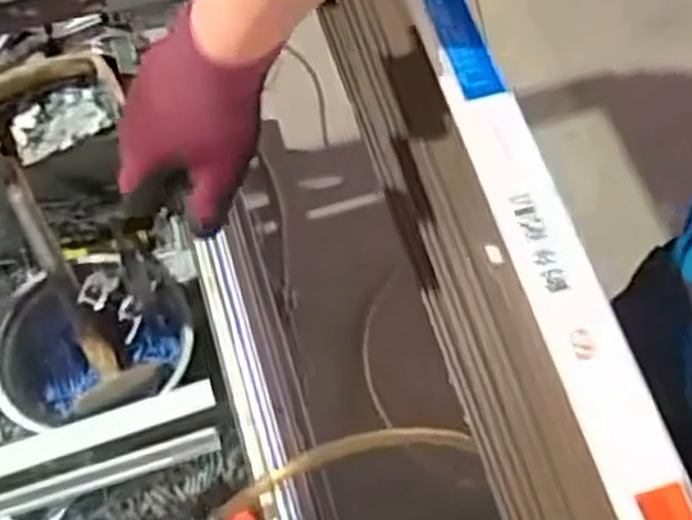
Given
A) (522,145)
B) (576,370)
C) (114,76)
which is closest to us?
(576,370)

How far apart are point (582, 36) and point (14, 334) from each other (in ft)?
4.841

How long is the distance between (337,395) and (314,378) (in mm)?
51

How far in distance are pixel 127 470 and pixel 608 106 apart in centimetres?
123.2

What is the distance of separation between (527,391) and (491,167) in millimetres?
173

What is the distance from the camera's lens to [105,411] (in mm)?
909

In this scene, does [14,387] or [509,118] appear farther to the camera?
[14,387]

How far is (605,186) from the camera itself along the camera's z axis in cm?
167.4

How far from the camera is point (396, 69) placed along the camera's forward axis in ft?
1.961

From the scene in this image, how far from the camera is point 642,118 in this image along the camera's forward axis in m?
1.714

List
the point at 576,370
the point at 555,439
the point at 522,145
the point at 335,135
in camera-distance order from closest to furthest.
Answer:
the point at 576,370 < the point at 522,145 < the point at 555,439 < the point at 335,135

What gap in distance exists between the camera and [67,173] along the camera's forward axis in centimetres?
110.1

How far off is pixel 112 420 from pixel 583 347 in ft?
1.948

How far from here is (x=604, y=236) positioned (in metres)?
1.641

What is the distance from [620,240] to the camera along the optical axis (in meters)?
1.629

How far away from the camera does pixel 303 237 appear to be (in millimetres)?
1636

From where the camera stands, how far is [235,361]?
81.5 cm

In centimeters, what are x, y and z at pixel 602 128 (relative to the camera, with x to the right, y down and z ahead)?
(50.6, -25.7, 171.6)

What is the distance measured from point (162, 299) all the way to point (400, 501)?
23.98 inches

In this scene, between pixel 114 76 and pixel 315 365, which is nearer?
pixel 114 76

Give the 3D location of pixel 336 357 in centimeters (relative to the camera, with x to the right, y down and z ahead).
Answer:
(-1.4, 17.6, 160.0)

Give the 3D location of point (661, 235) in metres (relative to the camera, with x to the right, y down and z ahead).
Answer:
(0.597, -0.047, 1.640)

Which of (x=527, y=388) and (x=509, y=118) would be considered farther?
(x=527, y=388)
